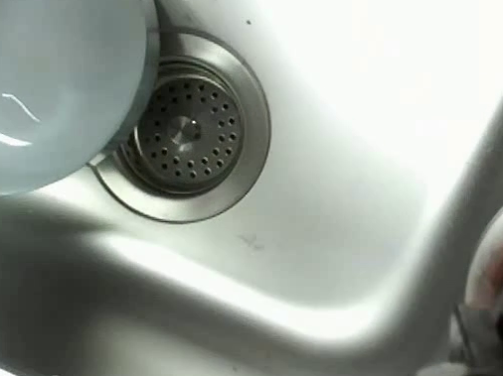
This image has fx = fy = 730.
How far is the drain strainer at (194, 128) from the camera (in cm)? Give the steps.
Physical size ≈ 7.2 cm
Endpoints: (164, 190), (216, 83)
Size in the image = √((216 − 164)² + (190 − 83)²) = 119 px
Distance from the camera = focal length × physical size ÷ size in the image = 730 × 7.2 ÷ 119 = 44.2 cm
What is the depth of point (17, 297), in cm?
42.0
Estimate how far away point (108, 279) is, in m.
0.46
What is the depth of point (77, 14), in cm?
43.3
